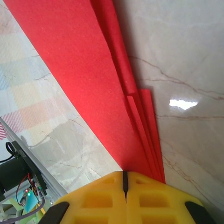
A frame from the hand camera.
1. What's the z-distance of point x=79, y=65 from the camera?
around 8.0 centimetres
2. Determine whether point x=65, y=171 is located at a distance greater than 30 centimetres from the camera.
no
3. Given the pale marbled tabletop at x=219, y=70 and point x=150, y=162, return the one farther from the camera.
point x=150, y=162
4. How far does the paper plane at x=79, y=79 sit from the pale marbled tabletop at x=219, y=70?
around 6.0 centimetres
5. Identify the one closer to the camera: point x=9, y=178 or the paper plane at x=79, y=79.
the paper plane at x=79, y=79
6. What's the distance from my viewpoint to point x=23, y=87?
around 19.4 centimetres
